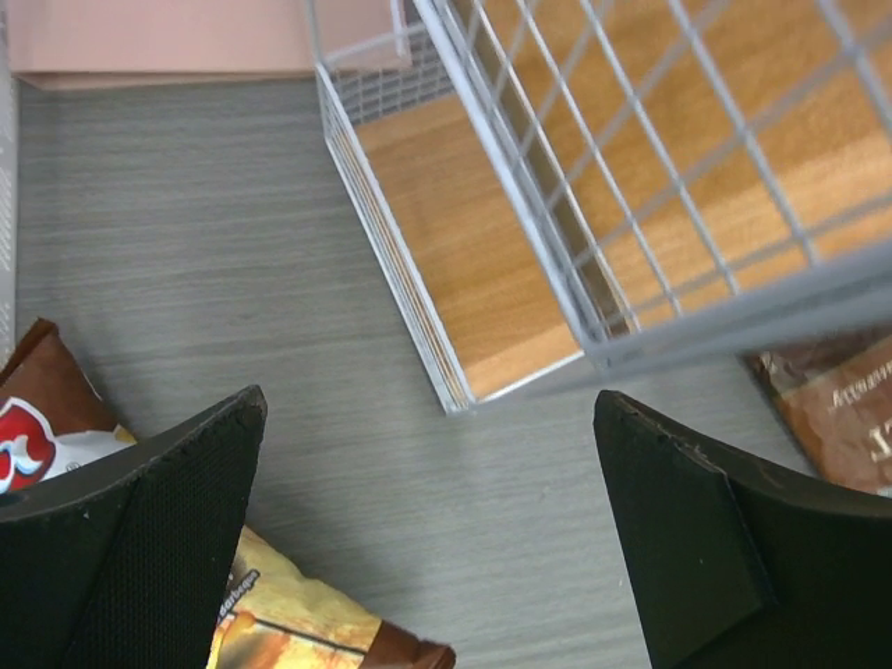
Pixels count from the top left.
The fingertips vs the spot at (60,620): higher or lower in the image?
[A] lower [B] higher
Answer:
B
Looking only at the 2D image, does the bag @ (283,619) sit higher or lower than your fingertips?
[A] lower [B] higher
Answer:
A
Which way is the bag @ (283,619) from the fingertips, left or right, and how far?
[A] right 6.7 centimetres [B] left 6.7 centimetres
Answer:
B
